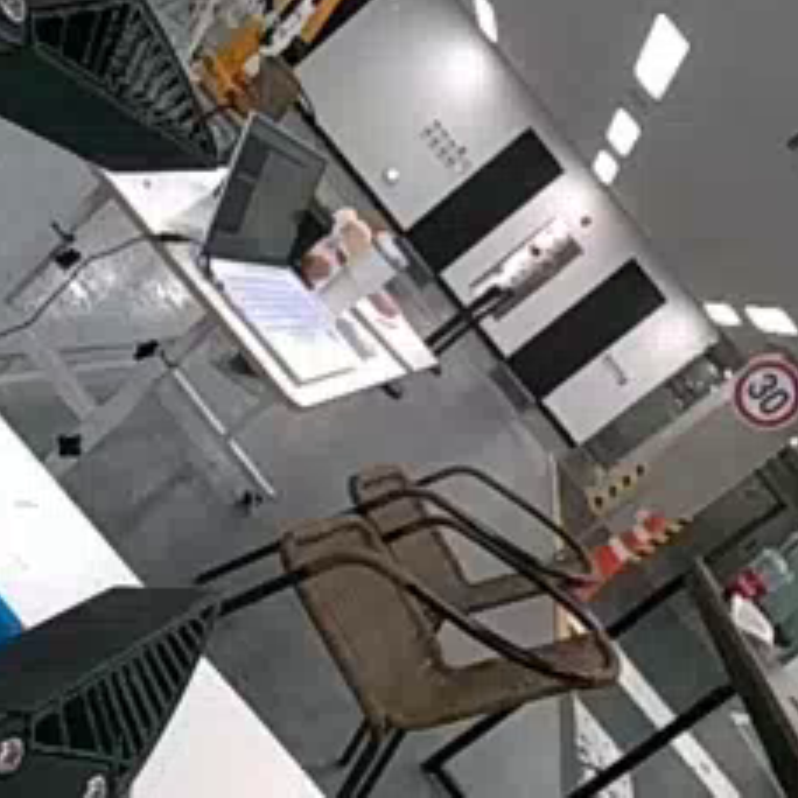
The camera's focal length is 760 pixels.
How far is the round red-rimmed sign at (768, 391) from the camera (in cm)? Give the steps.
Physical size ≈ 46.6 cm
Edges: (768, 355), (768, 428)
Size in the image = 428 - 355 = 73 px
Distance from the camera = focal length × physical size / size in the image = 760 × 46.6 / 73 = 485.2 cm
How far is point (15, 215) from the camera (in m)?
2.33
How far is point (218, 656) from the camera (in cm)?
170.3
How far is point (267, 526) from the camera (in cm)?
230.5
